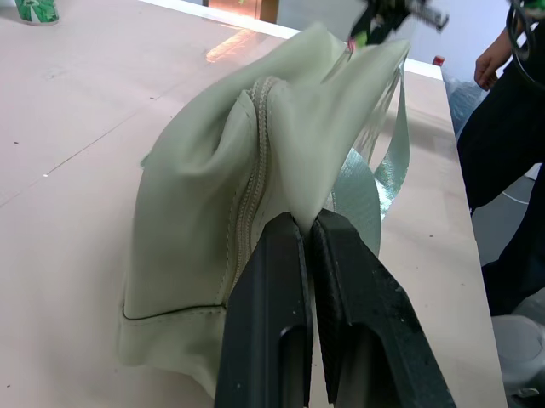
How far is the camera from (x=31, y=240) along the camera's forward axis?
0.762 feet

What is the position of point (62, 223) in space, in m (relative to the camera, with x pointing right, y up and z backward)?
(-0.161, -0.016, -0.248)

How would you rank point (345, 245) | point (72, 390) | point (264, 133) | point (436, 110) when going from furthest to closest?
point (436, 110) → point (72, 390) → point (264, 133) → point (345, 245)

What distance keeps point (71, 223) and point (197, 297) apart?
0.182m

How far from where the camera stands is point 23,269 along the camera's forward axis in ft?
0.708

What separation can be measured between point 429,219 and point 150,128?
0.304 meters

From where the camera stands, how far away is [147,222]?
0.338ft

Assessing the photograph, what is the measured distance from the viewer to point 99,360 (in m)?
0.183

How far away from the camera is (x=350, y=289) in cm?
6.4

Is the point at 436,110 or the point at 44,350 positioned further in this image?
the point at 436,110

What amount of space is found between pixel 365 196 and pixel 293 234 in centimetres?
5.3

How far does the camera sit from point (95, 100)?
385 mm

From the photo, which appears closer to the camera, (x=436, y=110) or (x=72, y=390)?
(x=72, y=390)

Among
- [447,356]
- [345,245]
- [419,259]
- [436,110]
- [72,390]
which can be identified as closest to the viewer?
[345,245]

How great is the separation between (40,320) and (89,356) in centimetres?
4.0

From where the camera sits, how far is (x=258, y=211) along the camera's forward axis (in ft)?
0.353

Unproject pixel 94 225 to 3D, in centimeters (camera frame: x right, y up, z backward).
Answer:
(-13.8, -1.7, -25.2)

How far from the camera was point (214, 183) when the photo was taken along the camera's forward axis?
102mm

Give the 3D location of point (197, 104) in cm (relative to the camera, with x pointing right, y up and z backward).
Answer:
(-2.6, 3.2, -10.7)

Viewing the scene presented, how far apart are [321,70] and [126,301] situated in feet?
0.409

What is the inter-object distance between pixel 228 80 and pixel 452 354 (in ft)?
0.739

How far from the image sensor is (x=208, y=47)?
1.900ft
